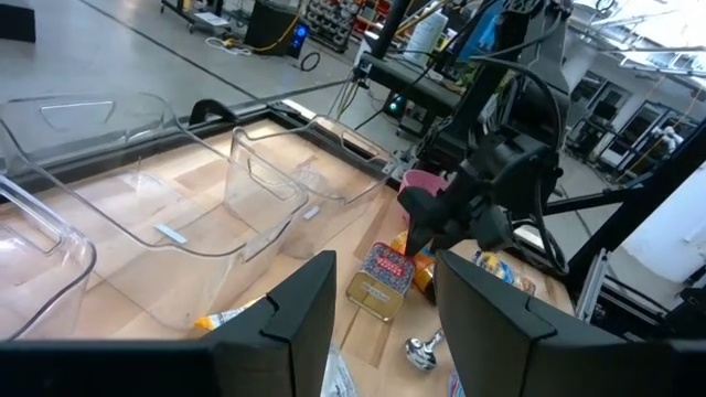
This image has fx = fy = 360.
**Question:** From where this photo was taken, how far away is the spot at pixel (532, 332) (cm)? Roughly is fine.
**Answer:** 6

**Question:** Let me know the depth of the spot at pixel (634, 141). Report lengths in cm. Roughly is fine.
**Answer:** 447

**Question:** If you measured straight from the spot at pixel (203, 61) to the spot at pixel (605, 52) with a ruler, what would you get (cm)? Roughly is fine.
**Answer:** 468

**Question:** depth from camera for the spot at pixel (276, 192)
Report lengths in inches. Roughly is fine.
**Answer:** 17

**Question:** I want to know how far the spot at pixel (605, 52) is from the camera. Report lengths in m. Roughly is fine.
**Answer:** 4.38

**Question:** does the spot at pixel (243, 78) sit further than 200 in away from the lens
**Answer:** Nope.

